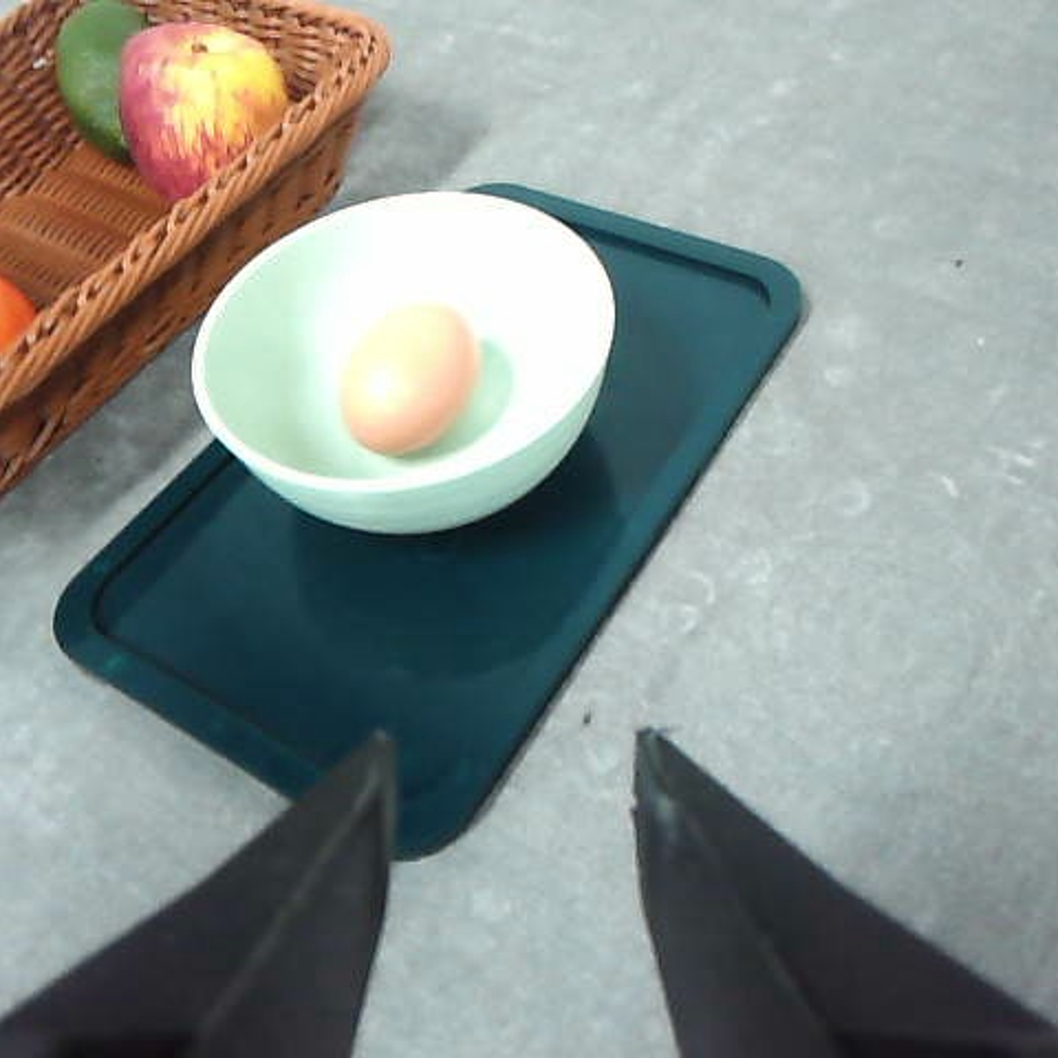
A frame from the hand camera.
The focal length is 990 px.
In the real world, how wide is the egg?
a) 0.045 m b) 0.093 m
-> a) 0.045 m
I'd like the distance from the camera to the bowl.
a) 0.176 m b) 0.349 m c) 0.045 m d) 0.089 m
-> b) 0.349 m
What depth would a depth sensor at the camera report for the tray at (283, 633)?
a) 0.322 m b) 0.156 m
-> a) 0.322 m
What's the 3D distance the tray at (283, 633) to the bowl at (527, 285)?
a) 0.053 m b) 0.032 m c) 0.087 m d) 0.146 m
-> d) 0.146 m
